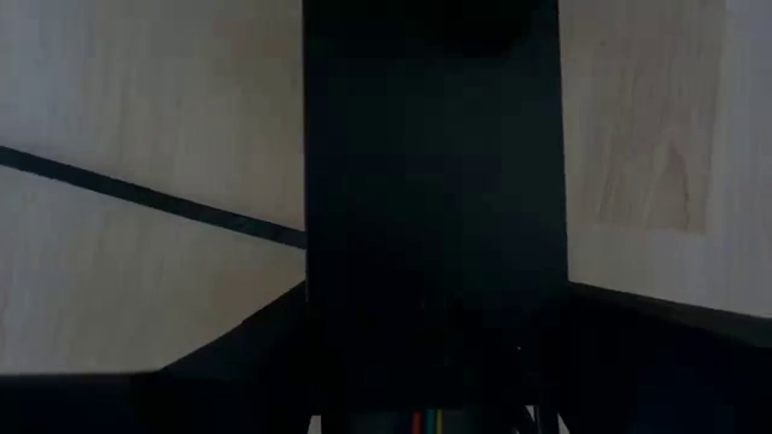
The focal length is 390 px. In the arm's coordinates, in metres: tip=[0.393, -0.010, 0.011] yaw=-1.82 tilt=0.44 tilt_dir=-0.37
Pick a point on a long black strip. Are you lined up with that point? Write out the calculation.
Long black strip: pixel (17, 160)
Going straight down, the gripper lands at: (425, 288)
Offset right in the image ~ -0.121 m
Offset up in the image ~ 0.038 m
Image right, in the arm's axes = (cos(yaw), sin(yaw)) = (cos(-1.82), sin(-1.82)) = (-0.247, -0.969)
Image up, in the arm's axes = (-sin(yaw), cos(yaw)) = (0.969, -0.247)
Move = offset right * image right + offset up * image up = -0.121 * (-0.247, -0.969) + 0.038 * (0.969, -0.247) = (0.067, 0.108) m
Target = tip + move = (0.393, -0.010) + (0.067, 0.108) = (0.460, 0.098) m
Length of the move = sqrt(0.067**2 + 0.108**2) = 0.127 m
Lined up (within 0.02 m)? 0.127 >= 0.02, so no
